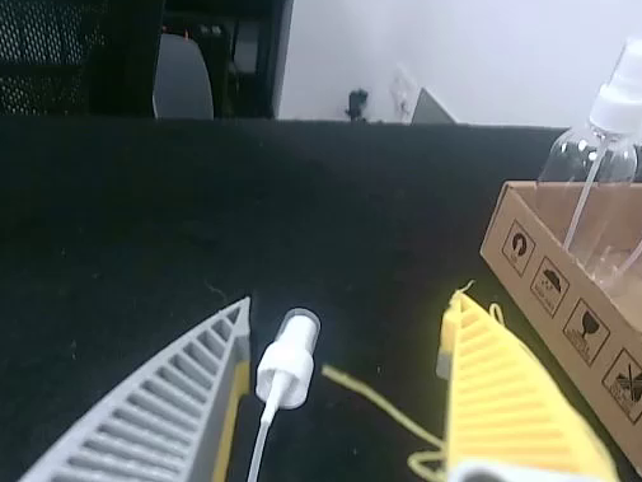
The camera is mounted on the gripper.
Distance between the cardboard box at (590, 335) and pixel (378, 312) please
Close to 10.3cm.
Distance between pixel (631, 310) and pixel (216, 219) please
Close to 25.6cm.
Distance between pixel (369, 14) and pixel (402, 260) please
Close to 170.3cm.
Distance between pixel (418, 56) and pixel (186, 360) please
Close to 163.3cm.
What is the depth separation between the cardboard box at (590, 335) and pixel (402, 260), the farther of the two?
Estimated 7.7cm.
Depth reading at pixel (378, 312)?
It's roughly 31.0cm from the lens.
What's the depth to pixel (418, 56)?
161.3cm from the camera.
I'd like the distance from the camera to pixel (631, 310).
That's 34.8cm.
